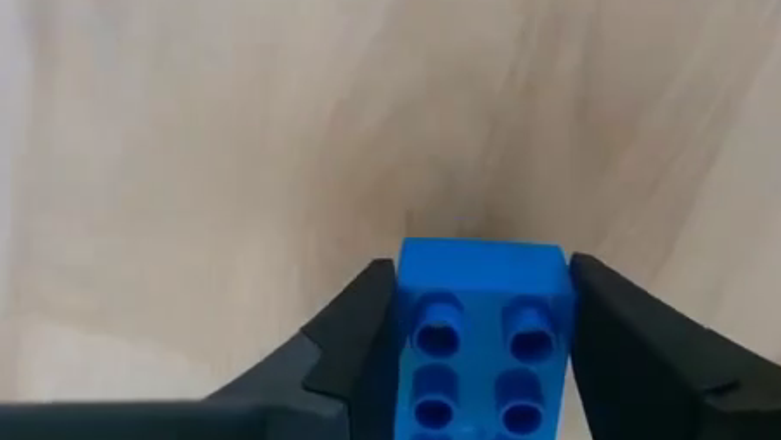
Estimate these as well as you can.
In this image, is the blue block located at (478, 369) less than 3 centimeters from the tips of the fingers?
Yep.

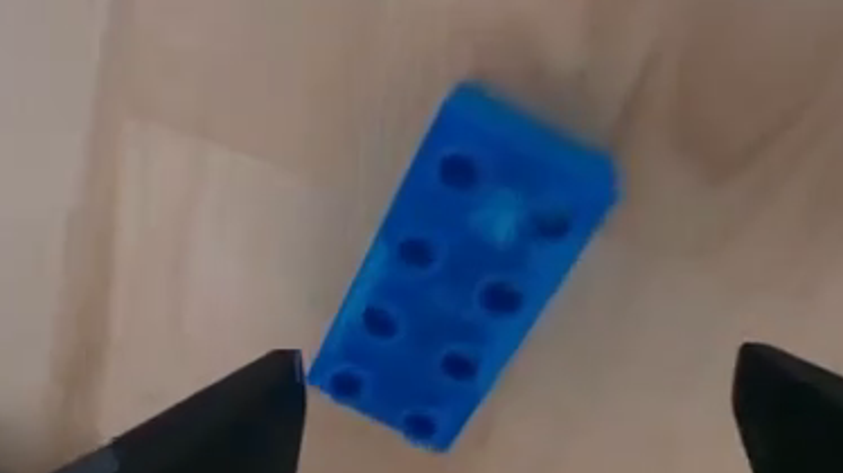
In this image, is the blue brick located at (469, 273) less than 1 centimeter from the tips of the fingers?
Nope.

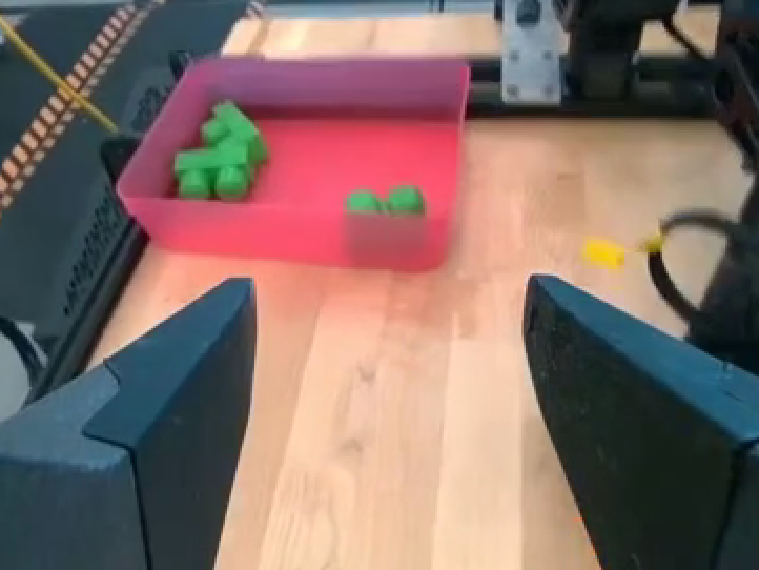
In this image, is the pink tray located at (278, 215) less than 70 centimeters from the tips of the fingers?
Yep.

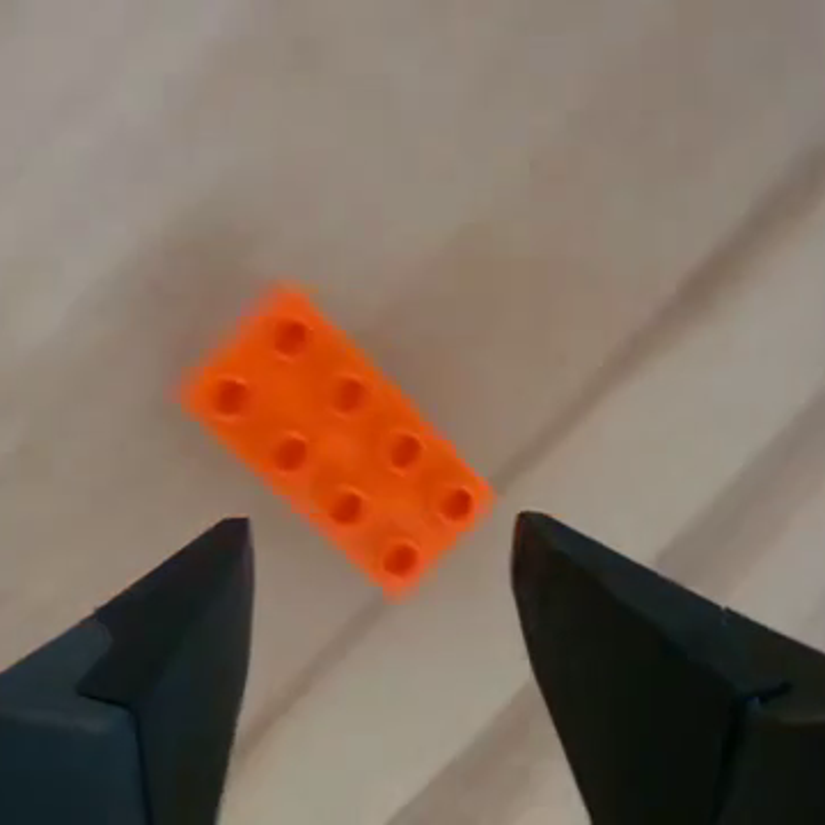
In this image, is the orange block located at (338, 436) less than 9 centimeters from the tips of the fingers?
Yep.

